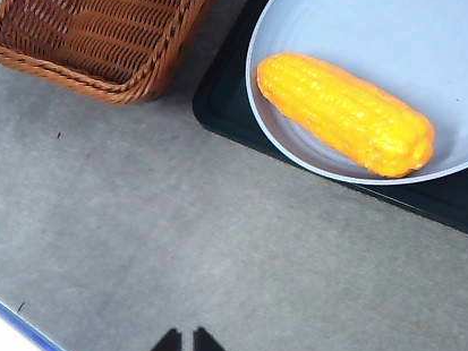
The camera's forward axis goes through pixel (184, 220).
**Assuming the axes x right, y down, z forward, what is the location of the yellow corn in mm relative to the camera?**
[102, -64, 311]

